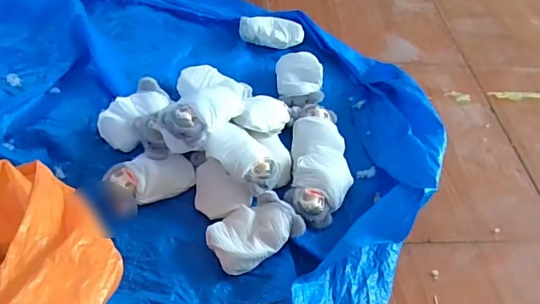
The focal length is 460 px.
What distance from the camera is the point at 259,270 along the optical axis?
2.903 ft

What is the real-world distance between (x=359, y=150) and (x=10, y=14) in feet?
3.381

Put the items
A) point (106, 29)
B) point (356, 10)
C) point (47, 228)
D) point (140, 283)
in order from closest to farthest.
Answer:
1. point (47, 228)
2. point (140, 283)
3. point (106, 29)
4. point (356, 10)

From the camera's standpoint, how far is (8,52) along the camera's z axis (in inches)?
46.98

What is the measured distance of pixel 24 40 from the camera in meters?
1.227

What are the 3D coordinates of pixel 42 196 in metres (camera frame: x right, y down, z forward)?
(-0.336, 0.066, 0.670)

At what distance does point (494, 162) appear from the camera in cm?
113.5

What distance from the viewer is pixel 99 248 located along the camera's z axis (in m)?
0.620

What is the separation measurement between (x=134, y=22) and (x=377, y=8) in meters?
0.779

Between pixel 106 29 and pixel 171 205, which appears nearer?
pixel 171 205

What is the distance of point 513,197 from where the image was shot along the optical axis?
108.1 centimetres

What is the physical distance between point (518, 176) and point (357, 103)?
431 millimetres

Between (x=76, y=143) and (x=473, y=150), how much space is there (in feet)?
3.113

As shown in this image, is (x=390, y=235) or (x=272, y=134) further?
(x=272, y=134)

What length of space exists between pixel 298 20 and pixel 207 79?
37.7 centimetres

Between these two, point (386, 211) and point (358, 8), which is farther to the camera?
point (358, 8)

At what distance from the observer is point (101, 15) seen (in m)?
1.318

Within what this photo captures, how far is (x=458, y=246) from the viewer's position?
97.4cm

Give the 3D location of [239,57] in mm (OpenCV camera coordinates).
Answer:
(-87, -265, 1283)

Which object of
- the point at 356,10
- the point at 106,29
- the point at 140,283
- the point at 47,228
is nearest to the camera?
the point at 47,228

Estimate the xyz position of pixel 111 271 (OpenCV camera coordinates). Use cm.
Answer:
(-20.9, 15.8, 60.2)

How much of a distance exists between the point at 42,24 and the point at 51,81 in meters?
0.239

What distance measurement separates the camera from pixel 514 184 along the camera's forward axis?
3.617ft
